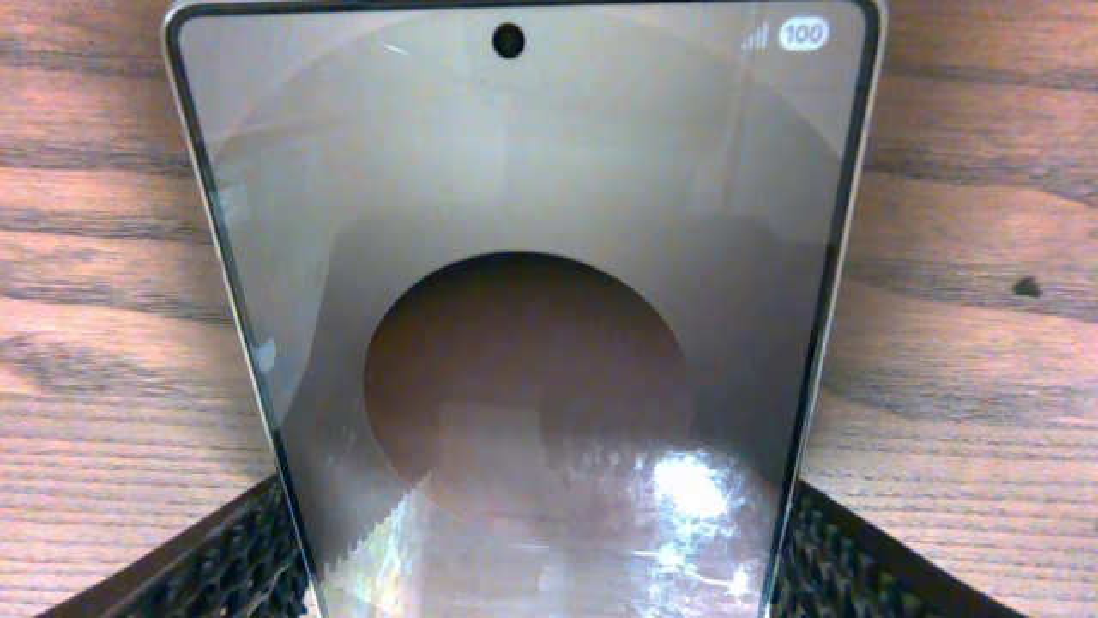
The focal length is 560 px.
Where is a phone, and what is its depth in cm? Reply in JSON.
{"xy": [527, 182], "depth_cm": 6.6}
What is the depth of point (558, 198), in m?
0.067
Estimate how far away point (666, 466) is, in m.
0.081
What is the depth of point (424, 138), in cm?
6.4
